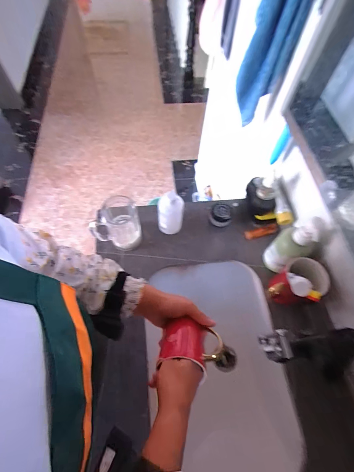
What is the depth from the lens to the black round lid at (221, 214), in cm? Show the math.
Edges: (220, 202), (220, 227)
Real span parallel to the image plane ≈ 6.8 cm
Span in the image = 227 − 202 = 25 px
Focal length ≈ 240 px
Depth = focal length × real span ÷ span in the image = 240 × 6.8 ÷ 25 = 65.3 cm
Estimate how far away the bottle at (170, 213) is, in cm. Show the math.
Edges: (170, 191), (170, 235)
Real span parallel to the image plane ≈ 10.7 cm
Span in the image = 235 − 191 = 44 px
Depth = focal length × real span ÷ span in the image = 240 × 10.7 ÷ 44 = 58.4 cm
